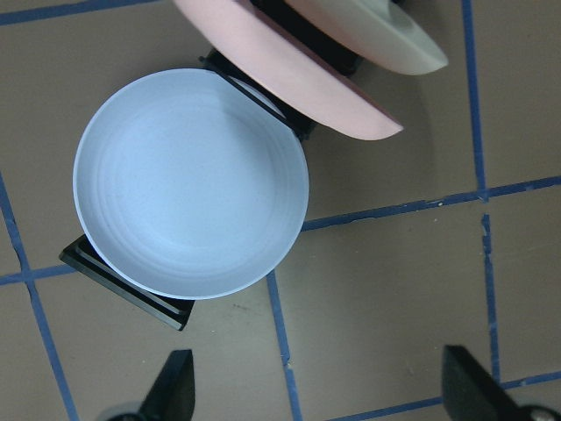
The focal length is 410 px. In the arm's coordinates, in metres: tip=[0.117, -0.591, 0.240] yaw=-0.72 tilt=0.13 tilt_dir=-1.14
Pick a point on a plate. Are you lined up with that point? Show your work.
Plate: at (191, 179)
Where the gripper would land: (268, 233)
Error right in the picture ≈ -0.070 m
Error up in the picture ≈ 0.053 m
Picture right, in the arm's axes = (cos(yaw), sin(yaw)) = (cos(-0.72), sin(-0.72)) = (0.752, -0.659)
Picture up, in the arm's axes = (-sin(yaw), cos(yaw)) = (0.659, 0.752)
Move = error right * picture right + error up * picture up = -0.070 * (0.752, -0.659) + 0.053 * (0.659, 0.752) = (-0.018, 0.086) m
New position = tip + move = (0.117, -0.591) + (-0.018, 0.086) = (0.099, -0.505) m
Length of the move = sqrt((-0.018)^2 + 0.086^2) = 0.088 m
Lined up (within 0.02 m)? 0.088 >= 0.02, so no
